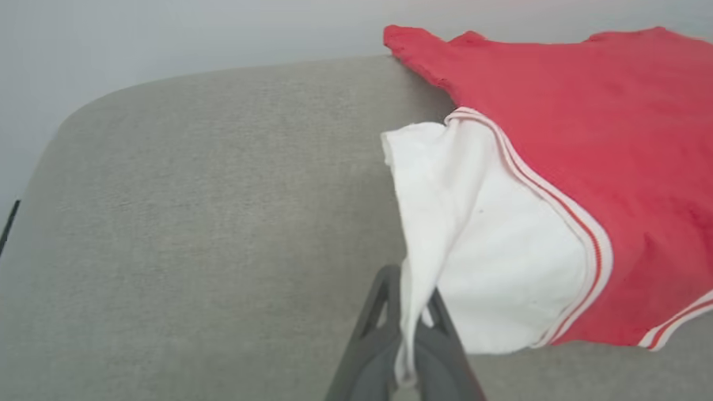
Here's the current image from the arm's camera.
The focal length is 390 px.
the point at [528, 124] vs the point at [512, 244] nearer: the point at [512, 244]
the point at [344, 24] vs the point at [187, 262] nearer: the point at [187, 262]
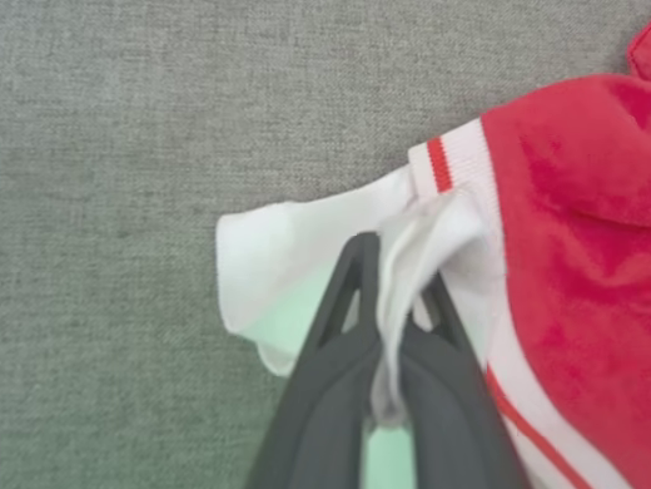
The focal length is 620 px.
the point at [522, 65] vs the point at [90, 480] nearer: the point at [90, 480]
